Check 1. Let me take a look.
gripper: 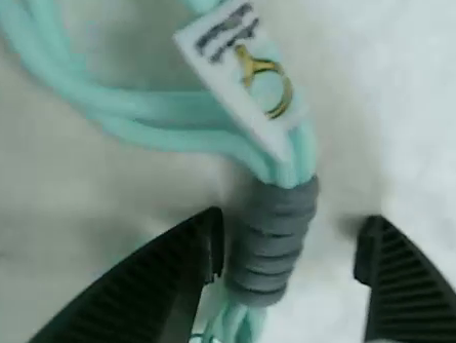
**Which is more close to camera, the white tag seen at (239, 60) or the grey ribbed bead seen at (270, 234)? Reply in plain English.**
The white tag.

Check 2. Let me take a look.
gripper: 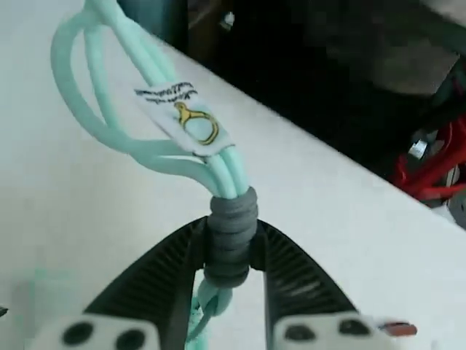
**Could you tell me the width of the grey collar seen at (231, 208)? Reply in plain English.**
About 1.7 centimetres across.

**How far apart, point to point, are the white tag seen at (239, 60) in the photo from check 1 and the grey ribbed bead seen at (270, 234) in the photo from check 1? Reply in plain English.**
approx 5.0 centimetres

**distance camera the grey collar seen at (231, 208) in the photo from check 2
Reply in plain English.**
The depth is 12.1 centimetres.

